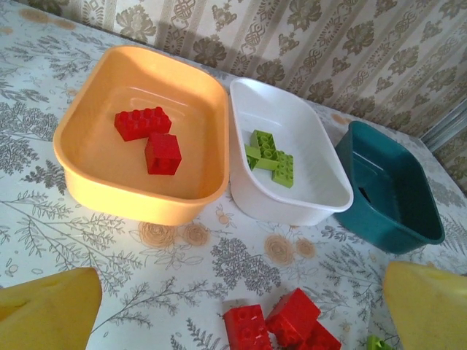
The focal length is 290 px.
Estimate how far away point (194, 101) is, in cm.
43.6
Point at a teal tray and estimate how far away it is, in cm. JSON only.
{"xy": [390, 187], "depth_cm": 55.7}
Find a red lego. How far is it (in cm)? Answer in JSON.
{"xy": [245, 326], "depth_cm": 25.1}
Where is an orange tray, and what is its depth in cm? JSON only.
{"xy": [148, 76], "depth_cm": 40.9}
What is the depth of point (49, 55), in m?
0.397
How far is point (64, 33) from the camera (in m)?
0.444
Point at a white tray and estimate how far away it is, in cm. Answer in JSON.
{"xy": [322, 192], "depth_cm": 41.9}
